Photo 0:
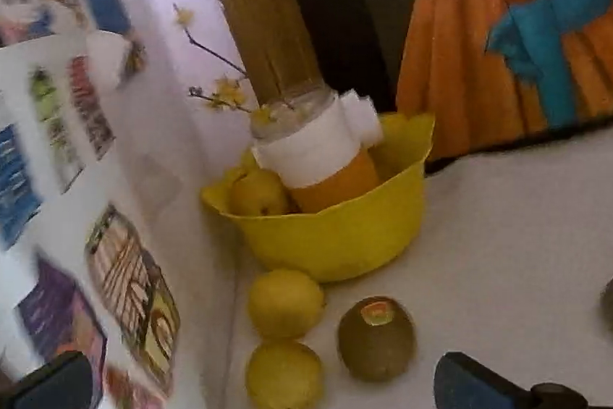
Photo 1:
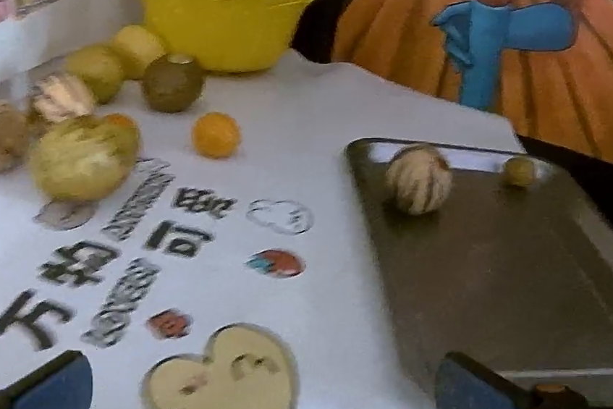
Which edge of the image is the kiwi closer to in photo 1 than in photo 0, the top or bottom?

top

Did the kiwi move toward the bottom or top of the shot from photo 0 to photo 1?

top

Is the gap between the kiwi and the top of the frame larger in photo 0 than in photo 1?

yes

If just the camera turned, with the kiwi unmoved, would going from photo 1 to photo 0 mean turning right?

no

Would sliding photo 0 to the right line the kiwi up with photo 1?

no

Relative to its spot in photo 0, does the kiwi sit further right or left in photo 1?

left

